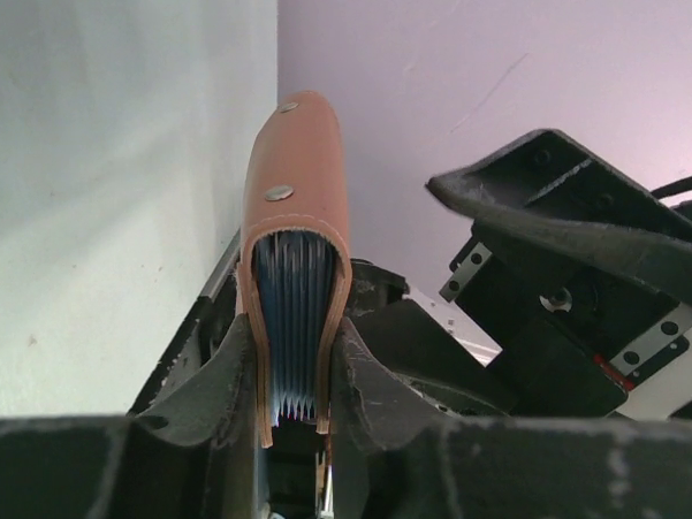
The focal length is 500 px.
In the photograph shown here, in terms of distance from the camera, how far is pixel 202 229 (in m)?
0.360

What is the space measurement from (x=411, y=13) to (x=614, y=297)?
514 millimetres

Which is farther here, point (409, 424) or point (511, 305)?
point (511, 305)

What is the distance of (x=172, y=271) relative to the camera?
30.6cm

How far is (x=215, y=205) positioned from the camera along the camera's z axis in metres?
0.391

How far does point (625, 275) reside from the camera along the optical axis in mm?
189

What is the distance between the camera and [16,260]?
0.520 feet

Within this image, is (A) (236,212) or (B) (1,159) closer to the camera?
(B) (1,159)

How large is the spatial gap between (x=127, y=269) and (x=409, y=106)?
0.522m

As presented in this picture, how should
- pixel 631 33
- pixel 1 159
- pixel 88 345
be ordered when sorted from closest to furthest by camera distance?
1. pixel 1 159
2. pixel 88 345
3. pixel 631 33

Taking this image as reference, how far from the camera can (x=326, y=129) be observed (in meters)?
0.155

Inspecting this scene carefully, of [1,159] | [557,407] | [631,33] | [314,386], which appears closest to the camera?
[314,386]

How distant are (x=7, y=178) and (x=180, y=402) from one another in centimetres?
12.0

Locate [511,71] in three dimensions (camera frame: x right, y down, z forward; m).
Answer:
(0.209, -0.239, 0.652)

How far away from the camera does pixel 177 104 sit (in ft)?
0.954

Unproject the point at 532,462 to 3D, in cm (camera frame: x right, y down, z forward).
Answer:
(1.2, 1.3, 3.2)

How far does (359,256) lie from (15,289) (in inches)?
25.51

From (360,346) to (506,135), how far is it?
0.641 meters

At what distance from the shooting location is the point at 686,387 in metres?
0.217

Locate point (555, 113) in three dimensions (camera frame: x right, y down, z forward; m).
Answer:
(0.272, -0.191, 0.674)

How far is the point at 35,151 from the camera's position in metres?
0.164

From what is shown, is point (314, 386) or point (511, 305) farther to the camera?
point (511, 305)

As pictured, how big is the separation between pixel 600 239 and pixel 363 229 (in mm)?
594
